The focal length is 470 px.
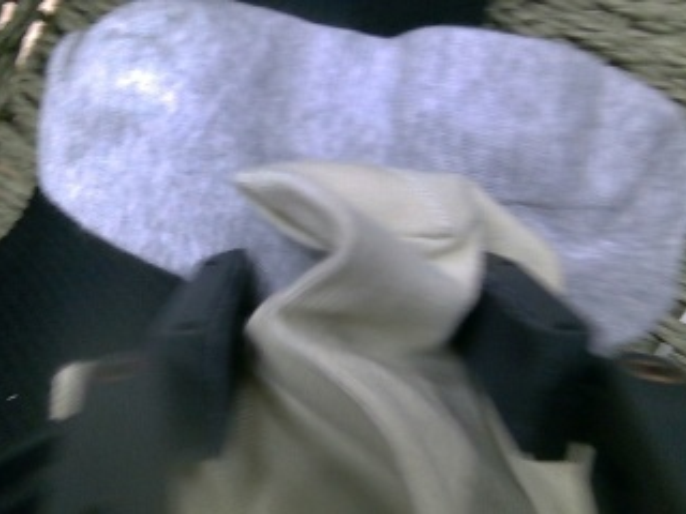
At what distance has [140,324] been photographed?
9.5cm

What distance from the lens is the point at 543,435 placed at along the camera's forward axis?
0.241ft

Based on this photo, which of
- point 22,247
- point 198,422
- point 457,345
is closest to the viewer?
point 198,422

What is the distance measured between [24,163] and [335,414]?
116 mm

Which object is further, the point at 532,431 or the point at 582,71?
the point at 582,71

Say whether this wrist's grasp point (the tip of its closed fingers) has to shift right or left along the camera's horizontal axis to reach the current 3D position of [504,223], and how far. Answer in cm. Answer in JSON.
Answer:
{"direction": "right", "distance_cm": 3.1}

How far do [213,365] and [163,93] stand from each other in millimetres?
58

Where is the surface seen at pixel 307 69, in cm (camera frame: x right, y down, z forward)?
(-0.8, -4.0, 9.8)

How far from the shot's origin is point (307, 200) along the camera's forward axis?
8.6cm

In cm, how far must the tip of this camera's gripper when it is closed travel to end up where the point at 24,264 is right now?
8.4

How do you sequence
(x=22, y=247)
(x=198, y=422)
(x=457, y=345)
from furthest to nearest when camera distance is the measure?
(x=22, y=247), (x=457, y=345), (x=198, y=422)

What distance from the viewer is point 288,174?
0.289 ft

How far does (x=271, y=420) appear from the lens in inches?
3.30

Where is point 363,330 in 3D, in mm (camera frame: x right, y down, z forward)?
(4, 14, 86)

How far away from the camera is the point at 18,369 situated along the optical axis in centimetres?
9.9

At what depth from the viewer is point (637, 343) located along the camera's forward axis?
103 millimetres

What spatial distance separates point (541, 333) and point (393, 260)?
2.7 cm

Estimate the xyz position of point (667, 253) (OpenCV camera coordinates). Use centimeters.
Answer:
(6.6, -0.1, 9.8)

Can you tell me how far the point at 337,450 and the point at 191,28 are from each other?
0.088 meters

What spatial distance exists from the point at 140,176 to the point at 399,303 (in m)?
0.059

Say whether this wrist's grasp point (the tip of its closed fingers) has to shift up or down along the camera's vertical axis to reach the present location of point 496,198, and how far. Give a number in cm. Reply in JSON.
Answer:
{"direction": "up", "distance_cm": 1.8}

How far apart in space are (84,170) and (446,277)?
0.077 meters

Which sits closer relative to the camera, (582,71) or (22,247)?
(582,71)

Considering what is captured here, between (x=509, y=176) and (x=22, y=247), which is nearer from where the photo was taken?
(x=509, y=176)

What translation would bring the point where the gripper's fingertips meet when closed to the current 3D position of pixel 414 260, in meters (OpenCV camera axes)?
(0.012, -0.005, -0.027)

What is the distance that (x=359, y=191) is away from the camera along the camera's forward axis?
88 mm

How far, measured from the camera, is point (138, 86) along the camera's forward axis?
9.2cm
